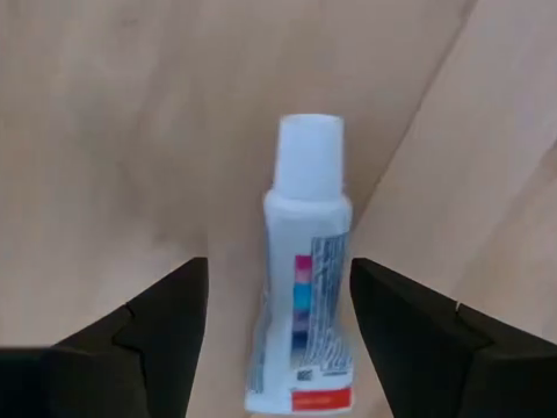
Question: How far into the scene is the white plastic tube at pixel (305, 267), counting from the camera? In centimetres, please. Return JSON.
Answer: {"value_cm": 9.9}

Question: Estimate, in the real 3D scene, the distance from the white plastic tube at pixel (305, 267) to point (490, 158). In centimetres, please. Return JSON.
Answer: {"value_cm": 7.2}

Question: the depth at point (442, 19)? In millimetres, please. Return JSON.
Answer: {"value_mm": 104}

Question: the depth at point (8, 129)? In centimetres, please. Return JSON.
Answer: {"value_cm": 9.3}

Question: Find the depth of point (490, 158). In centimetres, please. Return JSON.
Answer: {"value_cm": 12.4}

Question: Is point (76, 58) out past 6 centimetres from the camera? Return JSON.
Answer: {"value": true}

